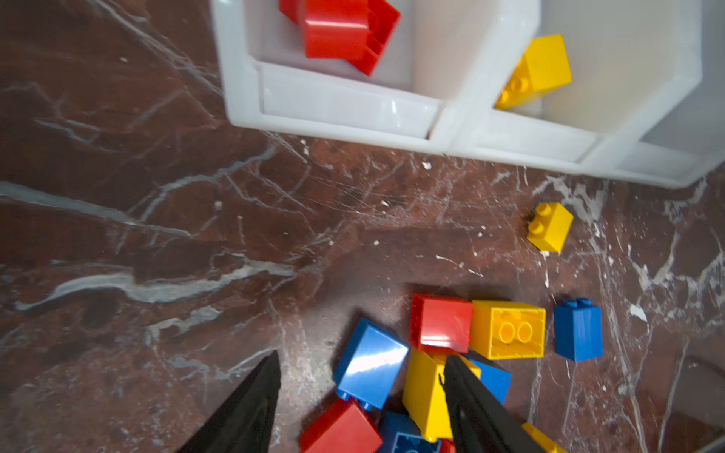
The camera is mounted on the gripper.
Viewed from the camera, which direction does the yellow lego at <542, 73> move if it trades places with the red lego at <343, 431>: left or right? Return JSON.
=> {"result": "left"}
From the camera's perspective, should a hand pushing the yellow brick at <509, 324> sideways away from the gripper start on its left or right side? Return JSON.
=> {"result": "left"}
To approach the yellow lego at <542, 73>, should a gripper at the image's centre head left or right in the picture? Return JSON.
=> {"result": "right"}
From the camera's view, the yellow brick at <509, 324> is not on which side of the red lego at <343, 431>: right or left? Return JSON.
=> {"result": "left"}
